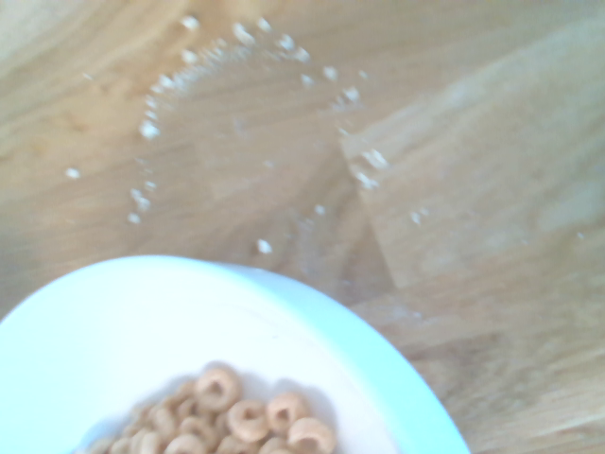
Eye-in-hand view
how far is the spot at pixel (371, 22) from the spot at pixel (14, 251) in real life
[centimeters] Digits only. 16.3
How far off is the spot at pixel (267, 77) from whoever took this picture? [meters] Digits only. 0.195
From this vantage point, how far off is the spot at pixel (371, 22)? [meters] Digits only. 0.183
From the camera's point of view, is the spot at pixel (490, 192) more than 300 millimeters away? No
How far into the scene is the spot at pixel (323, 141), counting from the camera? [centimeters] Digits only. 18.5
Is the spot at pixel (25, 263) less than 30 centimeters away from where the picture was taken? Yes
